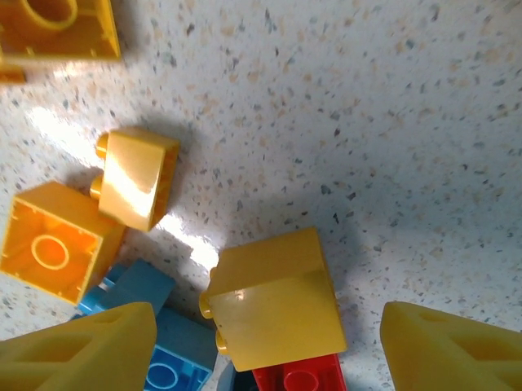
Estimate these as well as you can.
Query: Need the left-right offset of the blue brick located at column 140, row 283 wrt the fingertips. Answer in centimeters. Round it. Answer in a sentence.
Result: The off-center distance of the blue brick located at column 140, row 283 from the gripper centerline is 5 cm to the left.
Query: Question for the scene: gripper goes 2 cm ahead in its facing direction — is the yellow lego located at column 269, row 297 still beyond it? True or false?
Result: False
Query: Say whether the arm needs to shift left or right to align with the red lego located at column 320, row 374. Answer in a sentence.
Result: The red lego located at column 320, row 374 lies to the gripper's right.
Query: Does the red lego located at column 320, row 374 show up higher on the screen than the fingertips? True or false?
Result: False.
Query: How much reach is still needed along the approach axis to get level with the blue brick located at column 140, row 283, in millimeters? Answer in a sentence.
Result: Along where the gripper points, the separation between its tips and the blue brick located at column 140, row 283 is 28 mm.
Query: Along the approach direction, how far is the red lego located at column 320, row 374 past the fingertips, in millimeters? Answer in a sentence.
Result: The remaining forward travel before the fingers are even with the red lego located at column 320, row 374 is 10 mm.
